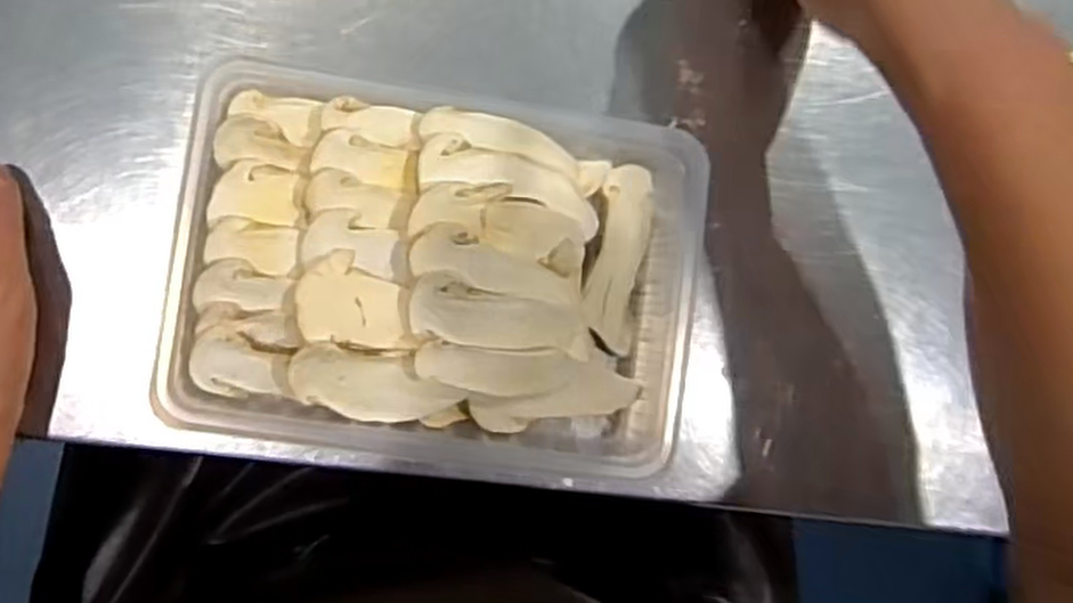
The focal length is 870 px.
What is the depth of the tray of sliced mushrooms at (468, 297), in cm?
35.3
